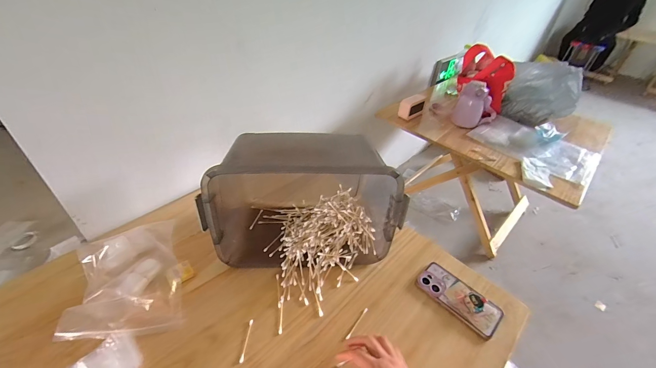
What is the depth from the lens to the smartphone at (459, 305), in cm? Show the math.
Edge pixels: (423, 269), (497, 326)
Actual size across the line of sight ≈ 19.2 cm
Size in pixels = √((497 - 423)² + (326 - 269)²) = 93 px
Focal length ≈ 290 px
Depth = focal length × actual size / size in pixels = 290 × 19.2 / 93 = 59.9 cm
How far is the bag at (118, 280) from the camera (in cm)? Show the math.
Edge pixels: (58, 320), (182, 320)
Actual size across the line of sight ≈ 24.2 cm
Size in pixels = 182 - 58 = 124 px
Depth = focal length × actual size / size in pixels = 290 × 24.2 / 124 = 56.6 cm
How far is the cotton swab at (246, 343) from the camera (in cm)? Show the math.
Edge pixels: (252, 319), (240, 363)
Actual size across the line of sight ≈ 8.2 cm
Size in pixels = √((252 - 240)² + (363 - 319)²) = 46 px
Depth = focal length × actual size / size in pixels = 290 × 8.2 / 46 = 51.7 cm
